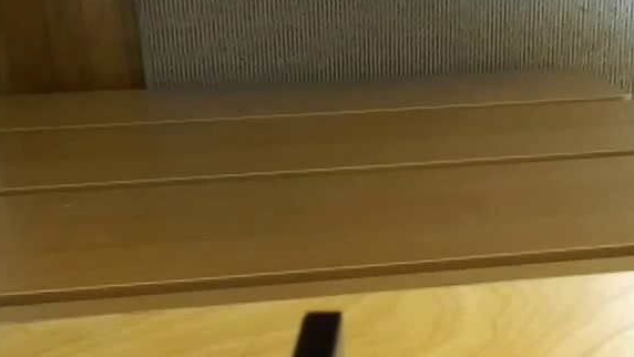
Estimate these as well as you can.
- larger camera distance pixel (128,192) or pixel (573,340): pixel (128,192)
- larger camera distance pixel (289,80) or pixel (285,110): pixel (289,80)
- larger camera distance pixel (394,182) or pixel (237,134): pixel (237,134)
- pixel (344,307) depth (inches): 18.9
